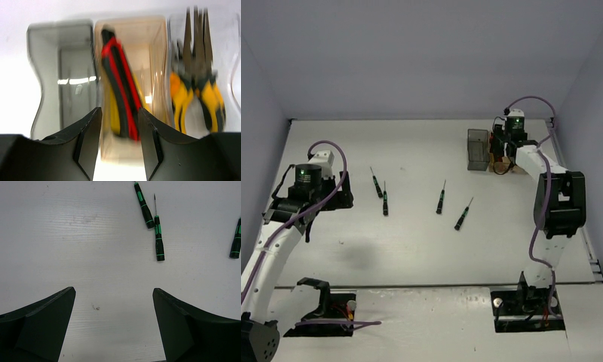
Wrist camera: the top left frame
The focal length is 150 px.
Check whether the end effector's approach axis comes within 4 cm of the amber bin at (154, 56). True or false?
False.

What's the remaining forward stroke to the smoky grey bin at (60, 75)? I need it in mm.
91 mm.

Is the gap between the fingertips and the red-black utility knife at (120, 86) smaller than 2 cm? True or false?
False.

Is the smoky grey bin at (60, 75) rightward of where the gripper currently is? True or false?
False.

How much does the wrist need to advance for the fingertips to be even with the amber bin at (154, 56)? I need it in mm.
105 mm.

